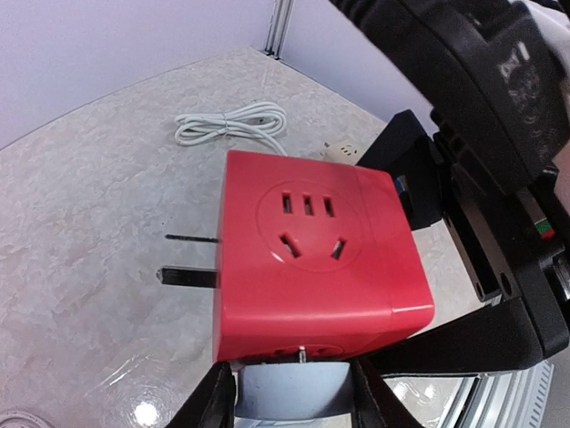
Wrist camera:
Input: Does pixel (x=145, y=86) appear deeper in the image than pixel (x=115, y=154)?
A) Yes B) No
Output: A)
Input: Is pixel (x=493, y=203) less than 0.05 m out from the lens?
A) Yes B) No
Output: B)
Input: Work out how far pixel (x=478, y=221) is from the camera's viewpoint.
A) 0.042 m B) 0.092 m C) 0.019 m D) 0.009 m
Output: B)
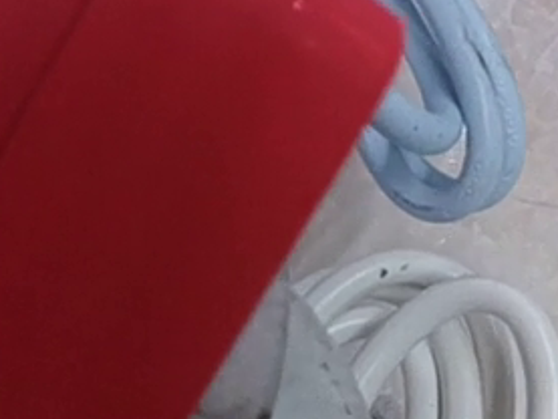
Input: Does pixel (x=343, y=415) appear deeper in the image than pixel (x=542, y=289)?
A) No B) Yes
Output: A)
Input: Is pixel (x=363, y=198) less than 0.18 m out from the lens?
A) No B) Yes
Output: A)
Input: Work out how far pixel (x=413, y=182) is from the camera's viewpoint.
A) 0.208 m B) 0.322 m C) 0.135 m D) 0.499 m
Output: C)
